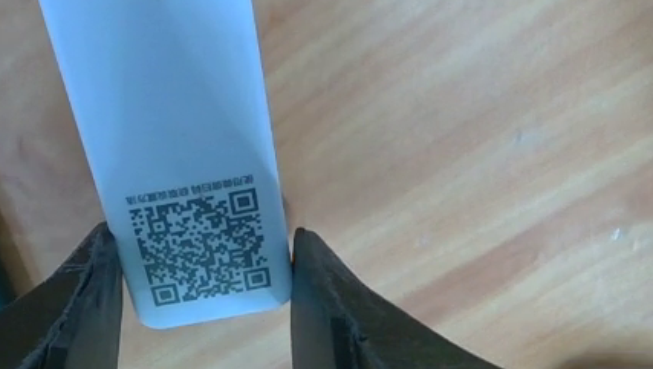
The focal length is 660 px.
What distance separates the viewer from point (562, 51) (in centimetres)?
15.0

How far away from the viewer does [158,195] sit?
0.124 metres

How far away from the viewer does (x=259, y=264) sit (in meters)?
0.136

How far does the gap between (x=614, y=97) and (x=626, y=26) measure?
0.64 inches

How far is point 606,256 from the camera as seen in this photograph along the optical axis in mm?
182

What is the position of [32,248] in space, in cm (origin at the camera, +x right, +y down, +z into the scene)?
(-6.9, 1.5, 14.7)

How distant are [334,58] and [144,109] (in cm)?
4.4

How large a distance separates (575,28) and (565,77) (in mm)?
11

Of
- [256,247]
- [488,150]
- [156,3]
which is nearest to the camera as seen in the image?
[156,3]

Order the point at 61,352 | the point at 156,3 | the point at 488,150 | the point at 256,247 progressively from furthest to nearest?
the point at 488,150 → the point at 256,247 → the point at 156,3 → the point at 61,352

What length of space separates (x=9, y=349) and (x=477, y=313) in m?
0.133

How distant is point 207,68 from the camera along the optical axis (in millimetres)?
114

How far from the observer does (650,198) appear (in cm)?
17.5

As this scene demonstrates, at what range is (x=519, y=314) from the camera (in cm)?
18.6

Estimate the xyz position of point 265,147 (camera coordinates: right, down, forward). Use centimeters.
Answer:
(-1.2, -0.7, 12.4)

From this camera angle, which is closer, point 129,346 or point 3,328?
point 3,328

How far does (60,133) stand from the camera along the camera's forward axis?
0.443 ft

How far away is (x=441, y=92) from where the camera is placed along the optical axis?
5.88 inches

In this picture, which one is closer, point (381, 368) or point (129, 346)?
point (381, 368)

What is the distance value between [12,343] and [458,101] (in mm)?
107

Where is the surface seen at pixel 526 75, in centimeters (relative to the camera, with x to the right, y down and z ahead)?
(4.3, -2.4, 15.2)

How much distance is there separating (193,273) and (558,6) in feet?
0.307

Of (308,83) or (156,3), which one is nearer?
(156,3)
